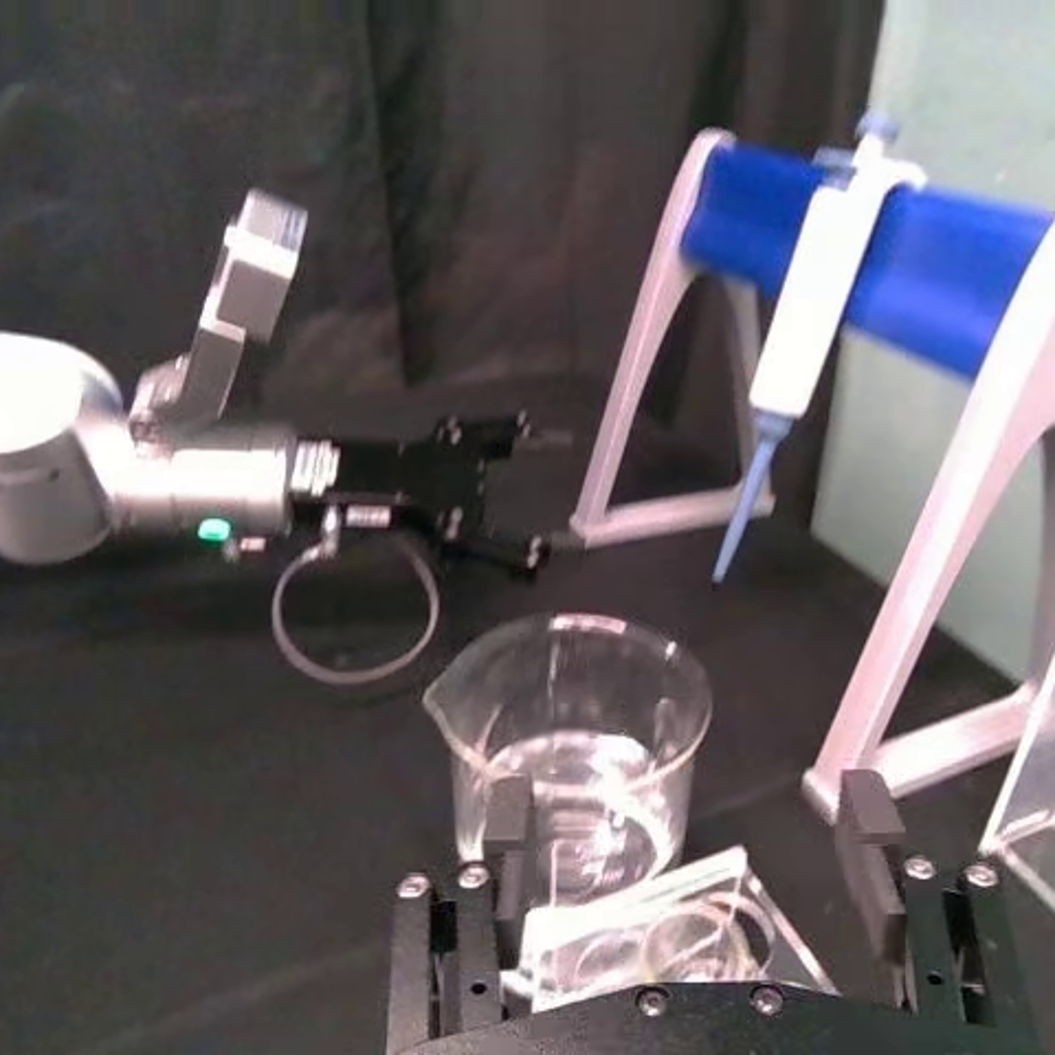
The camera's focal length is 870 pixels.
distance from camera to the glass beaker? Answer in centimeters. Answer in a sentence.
The camera is separated from the glass beaker by 35.4 centimetres.

